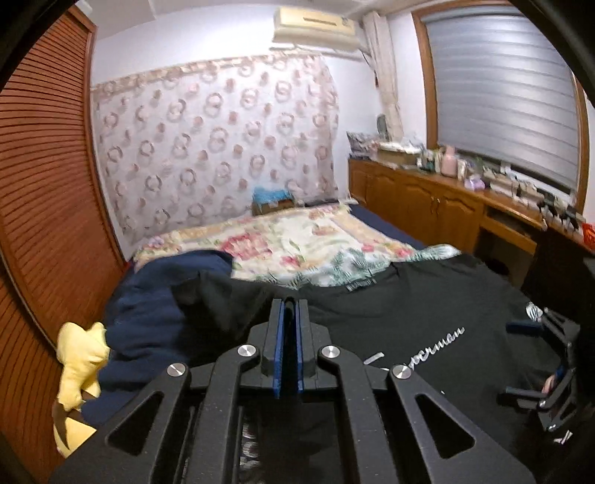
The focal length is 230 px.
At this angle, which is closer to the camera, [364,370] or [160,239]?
[364,370]

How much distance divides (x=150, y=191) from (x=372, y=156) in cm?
195.0

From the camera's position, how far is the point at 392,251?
93.3 cm

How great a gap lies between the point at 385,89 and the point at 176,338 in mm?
2404

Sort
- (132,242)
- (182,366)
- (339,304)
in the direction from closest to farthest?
(182,366), (339,304), (132,242)

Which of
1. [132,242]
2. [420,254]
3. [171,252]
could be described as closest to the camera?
[420,254]

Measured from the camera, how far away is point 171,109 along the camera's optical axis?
1400 mm

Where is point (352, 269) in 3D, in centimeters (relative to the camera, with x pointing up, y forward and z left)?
(-6.4, 75.9, -20.3)

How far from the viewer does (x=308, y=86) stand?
1687 mm

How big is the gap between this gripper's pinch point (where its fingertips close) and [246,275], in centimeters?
74.3

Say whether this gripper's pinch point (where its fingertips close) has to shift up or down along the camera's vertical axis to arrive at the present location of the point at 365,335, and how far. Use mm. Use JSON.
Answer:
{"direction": "down", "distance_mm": 79}

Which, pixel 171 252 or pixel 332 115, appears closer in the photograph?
pixel 171 252

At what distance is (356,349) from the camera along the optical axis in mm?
265

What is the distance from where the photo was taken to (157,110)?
53.31 inches

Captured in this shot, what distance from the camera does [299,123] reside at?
1823mm

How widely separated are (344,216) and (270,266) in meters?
0.641

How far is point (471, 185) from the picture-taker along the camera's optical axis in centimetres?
109.3

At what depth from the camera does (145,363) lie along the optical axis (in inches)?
6.83

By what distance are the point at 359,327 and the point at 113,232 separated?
1.172 m

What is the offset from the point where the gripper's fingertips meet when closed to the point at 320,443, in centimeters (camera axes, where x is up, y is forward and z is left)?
(-14.3, 2.5, -2.6)

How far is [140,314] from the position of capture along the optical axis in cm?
21.6

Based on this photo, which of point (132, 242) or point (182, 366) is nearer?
point (182, 366)

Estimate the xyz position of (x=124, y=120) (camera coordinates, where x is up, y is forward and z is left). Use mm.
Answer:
(1053, 1262, 1361)

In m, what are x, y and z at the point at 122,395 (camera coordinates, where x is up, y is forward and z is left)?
(-0.141, 0.143, 0.164)

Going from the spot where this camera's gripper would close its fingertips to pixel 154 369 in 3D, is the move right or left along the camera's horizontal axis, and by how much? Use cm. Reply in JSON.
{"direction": "left", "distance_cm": 13.0}

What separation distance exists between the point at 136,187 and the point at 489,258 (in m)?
2.828

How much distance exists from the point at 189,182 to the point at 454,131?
226.2 cm
